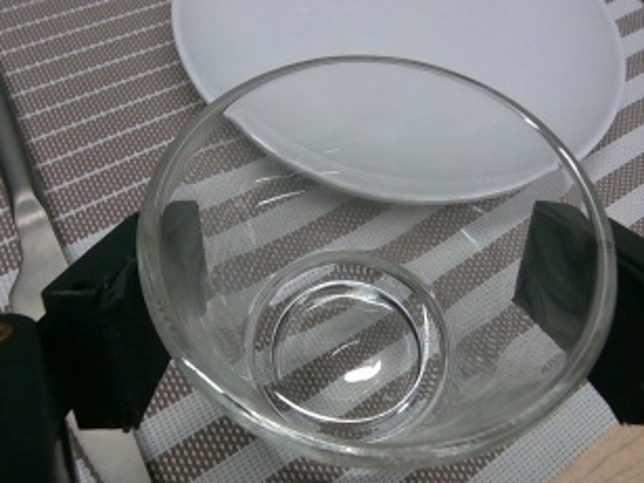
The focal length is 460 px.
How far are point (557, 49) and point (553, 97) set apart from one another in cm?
3.2

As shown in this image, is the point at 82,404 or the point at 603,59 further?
the point at 603,59

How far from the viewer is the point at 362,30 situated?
21.5 cm

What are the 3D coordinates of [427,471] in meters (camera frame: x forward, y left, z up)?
(0.131, -0.031, -0.068)

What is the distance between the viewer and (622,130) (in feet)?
0.672

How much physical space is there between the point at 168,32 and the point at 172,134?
0.059 metres

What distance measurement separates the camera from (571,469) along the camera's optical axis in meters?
0.141

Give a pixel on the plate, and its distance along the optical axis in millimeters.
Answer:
(461, 28), 220 millimeters

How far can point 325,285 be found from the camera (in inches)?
5.89

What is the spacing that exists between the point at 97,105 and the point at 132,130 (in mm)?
20

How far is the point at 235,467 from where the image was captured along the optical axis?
0.136 m

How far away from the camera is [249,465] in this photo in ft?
0.447

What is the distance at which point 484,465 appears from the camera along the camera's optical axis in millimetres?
140

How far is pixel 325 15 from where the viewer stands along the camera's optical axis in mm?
217

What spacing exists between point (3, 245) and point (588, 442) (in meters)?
0.210

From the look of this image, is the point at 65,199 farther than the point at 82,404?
Yes

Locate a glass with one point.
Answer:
(375, 254)

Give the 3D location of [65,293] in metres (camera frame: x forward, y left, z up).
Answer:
(0.068, 0.038, -0.008)
